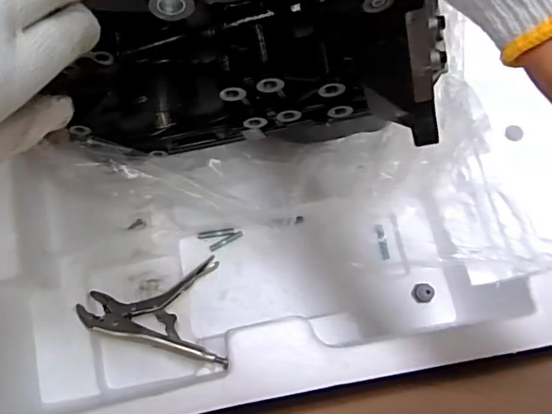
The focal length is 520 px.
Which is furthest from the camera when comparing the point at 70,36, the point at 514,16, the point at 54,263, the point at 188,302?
the point at 188,302

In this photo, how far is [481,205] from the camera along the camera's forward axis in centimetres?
62.8

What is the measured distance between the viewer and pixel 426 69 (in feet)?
1.390

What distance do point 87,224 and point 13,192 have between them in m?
0.120

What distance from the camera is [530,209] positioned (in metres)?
0.597

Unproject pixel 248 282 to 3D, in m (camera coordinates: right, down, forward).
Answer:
(-0.036, 0.095, 0.636)

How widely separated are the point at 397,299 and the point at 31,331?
17.20 inches

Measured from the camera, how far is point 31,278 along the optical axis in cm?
48.5

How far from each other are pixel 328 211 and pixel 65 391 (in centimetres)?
37.6

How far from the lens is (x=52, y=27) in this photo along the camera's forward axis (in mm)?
259

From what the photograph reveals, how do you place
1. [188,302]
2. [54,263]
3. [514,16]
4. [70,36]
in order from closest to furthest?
1. [514,16]
2. [70,36]
3. [54,263]
4. [188,302]

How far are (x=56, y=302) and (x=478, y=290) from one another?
467mm

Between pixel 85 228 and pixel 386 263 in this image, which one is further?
pixel 386 263

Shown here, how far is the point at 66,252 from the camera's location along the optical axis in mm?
570

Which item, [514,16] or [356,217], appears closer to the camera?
[514,16]

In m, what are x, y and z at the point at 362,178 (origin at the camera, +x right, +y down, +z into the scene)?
(0.102, -0.032, 0.650)

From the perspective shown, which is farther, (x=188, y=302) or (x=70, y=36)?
(x=188, y=302)

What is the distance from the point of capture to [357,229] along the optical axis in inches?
26.29

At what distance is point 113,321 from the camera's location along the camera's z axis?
0.556m

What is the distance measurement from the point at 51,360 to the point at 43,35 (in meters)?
0.417

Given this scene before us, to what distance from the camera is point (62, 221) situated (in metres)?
0.566

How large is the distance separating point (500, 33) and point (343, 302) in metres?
0.467

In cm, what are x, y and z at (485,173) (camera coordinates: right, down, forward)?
(23.8, -3.7, 63.4)
